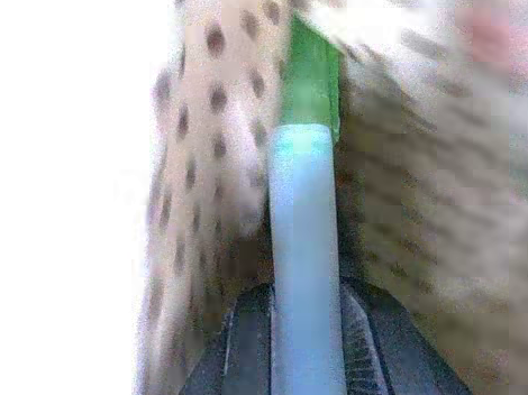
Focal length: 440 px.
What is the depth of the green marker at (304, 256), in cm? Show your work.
Physical span ≈ 1.3 cm
Endpoints: (273, 257), (338, 255)
Span in pixels = √((338 - 273)² + (257 - 255)²) = 65 px
Depth = focal length · physical span / span in pixels = 440 · 1.3 / 65 = 8.8 cm
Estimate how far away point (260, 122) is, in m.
0.087
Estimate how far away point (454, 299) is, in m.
0.093
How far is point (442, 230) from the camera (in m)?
0.094
